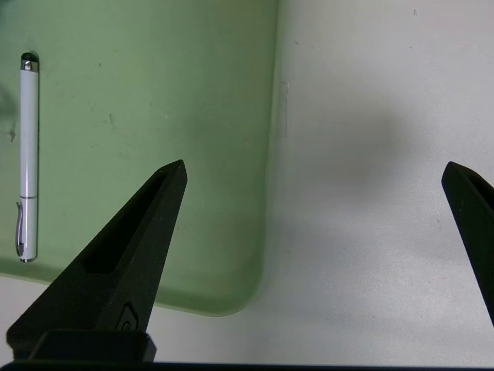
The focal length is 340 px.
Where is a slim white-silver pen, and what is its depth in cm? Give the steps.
Pixel: (29, 154)
Opposite edges: (26, 263), (30, 52)
Span in pixels = √((30 − 26)² + (263 − 52)²) = 211 px
Physical span ≈ 14.1 cm
Depth = focal length × physical span / span in pixels = 340 × 14.1 / 211 = 22.7 cm
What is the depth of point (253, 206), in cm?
20.3
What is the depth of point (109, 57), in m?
0.204
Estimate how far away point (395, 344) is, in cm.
20.3
